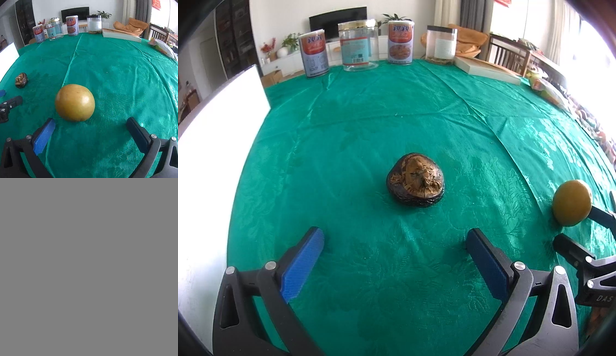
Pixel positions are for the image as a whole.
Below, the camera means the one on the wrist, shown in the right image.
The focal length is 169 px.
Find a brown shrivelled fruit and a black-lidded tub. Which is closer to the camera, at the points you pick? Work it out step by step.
Brown shrivelled fruit: at (415, 183), depth ≈ 11.2 cm
Black-lidded tub: at (441, 40), depth ≈ 31.4 cm
Compare the depths: 11.2 < 31.4
Closer: brown shrivelled fruit
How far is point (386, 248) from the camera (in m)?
0.107
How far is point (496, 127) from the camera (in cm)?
19.4
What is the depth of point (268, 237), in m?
0.105
